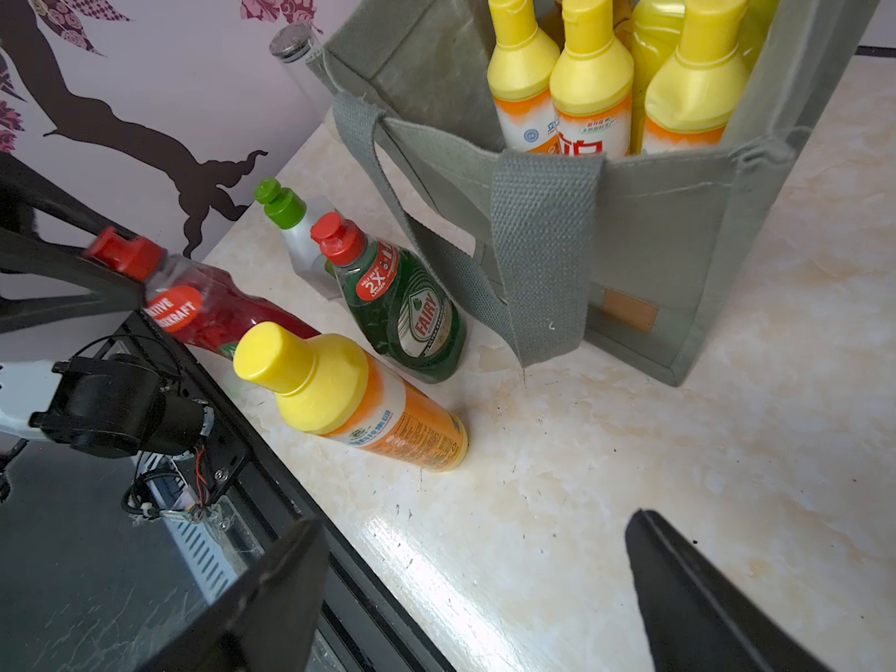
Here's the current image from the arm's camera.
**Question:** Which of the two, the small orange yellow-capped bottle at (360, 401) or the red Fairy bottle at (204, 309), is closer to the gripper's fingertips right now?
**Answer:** the small orange yellow-capped bottle

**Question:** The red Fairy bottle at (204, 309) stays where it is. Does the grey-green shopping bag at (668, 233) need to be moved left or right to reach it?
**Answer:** left

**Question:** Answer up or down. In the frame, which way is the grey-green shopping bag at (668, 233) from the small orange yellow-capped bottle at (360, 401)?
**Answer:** up

